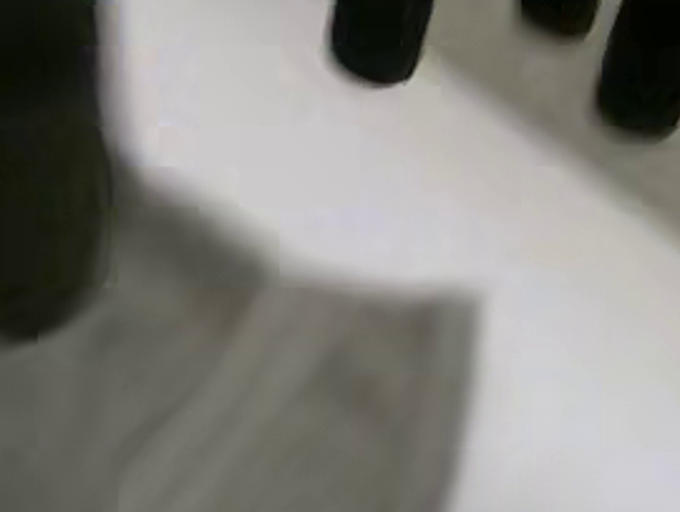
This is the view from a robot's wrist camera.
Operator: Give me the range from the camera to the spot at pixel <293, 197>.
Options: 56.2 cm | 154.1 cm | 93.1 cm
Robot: 56.2 cm
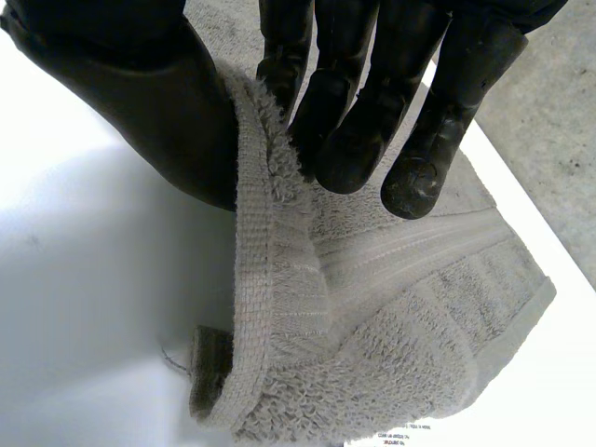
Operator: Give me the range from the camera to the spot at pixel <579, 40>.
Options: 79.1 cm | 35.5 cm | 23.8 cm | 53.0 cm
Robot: 53.0 cm
